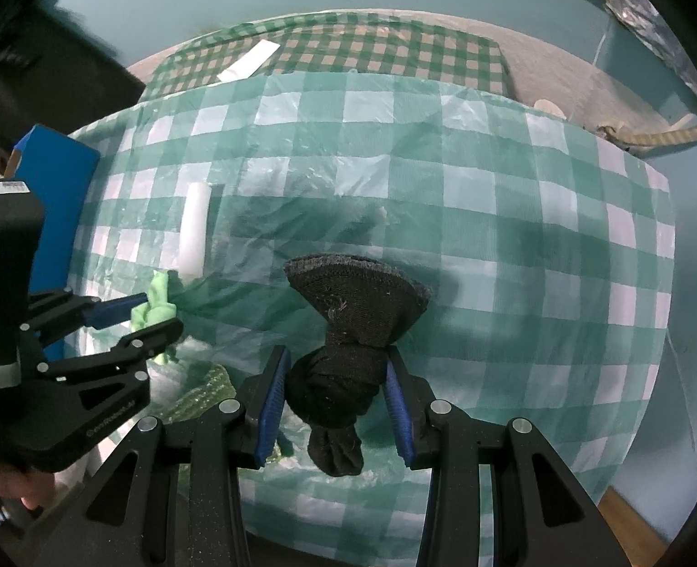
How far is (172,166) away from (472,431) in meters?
0.268

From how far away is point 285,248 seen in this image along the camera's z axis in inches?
6.78

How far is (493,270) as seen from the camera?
15.2cm

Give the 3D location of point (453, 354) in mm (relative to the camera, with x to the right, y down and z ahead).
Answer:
(62, 41, 152)

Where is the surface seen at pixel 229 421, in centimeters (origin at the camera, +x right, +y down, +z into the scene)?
(-3.3, 4.0, 6.8)

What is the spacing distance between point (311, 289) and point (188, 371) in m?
0.140

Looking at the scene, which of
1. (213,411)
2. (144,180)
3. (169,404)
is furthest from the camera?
(144,180)

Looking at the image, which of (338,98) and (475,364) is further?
(338,98)

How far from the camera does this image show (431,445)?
66 millimetres

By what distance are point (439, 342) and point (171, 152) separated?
26.4 cm

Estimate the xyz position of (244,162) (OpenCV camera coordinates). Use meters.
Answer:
(-0.075, -0.088, 0.182)

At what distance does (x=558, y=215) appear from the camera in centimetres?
14.6

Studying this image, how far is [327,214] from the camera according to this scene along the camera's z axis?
0.169m

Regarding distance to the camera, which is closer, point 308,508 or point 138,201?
point 308,508

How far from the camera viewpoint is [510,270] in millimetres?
150

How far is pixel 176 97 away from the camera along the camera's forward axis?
0.662 ft

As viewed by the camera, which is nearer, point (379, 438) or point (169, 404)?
point (379, 438)

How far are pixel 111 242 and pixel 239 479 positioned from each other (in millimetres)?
248

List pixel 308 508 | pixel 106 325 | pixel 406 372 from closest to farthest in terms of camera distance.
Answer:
pixel 406 372, pixel 106 325, pixel 308 508

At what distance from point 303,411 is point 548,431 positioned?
0.547 ft

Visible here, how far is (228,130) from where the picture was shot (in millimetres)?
187

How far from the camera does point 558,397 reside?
0.452ft

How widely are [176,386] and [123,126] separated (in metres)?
0.306
